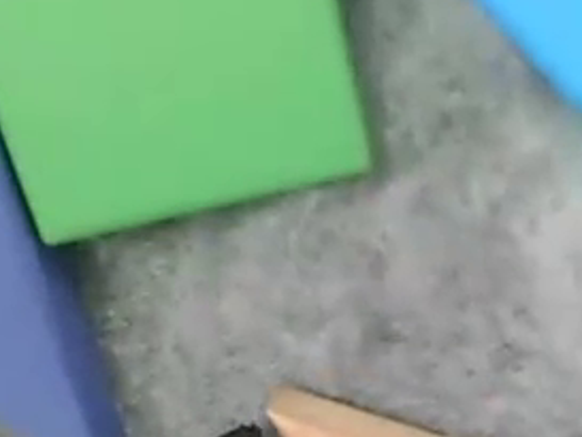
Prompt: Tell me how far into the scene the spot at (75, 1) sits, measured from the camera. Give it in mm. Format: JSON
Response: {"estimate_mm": 96}

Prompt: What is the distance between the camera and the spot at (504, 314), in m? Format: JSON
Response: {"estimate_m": 0.11}

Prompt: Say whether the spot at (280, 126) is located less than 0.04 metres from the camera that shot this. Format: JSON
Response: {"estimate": false}

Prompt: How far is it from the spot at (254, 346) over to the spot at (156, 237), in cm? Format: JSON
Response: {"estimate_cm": 2}

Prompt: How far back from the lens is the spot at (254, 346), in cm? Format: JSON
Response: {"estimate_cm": 12}

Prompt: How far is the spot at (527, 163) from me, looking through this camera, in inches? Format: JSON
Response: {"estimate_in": 4}

